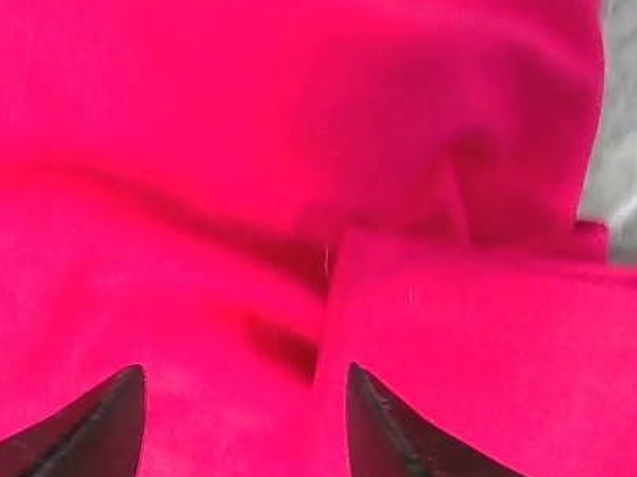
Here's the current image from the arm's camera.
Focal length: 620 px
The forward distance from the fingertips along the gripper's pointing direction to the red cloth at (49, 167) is 0.071 m.
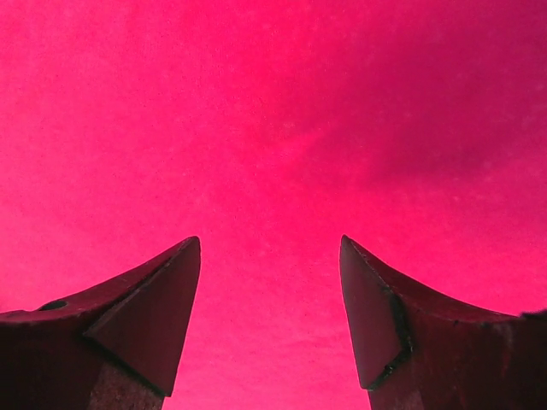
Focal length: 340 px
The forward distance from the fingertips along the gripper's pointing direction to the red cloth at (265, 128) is 0.062 m.
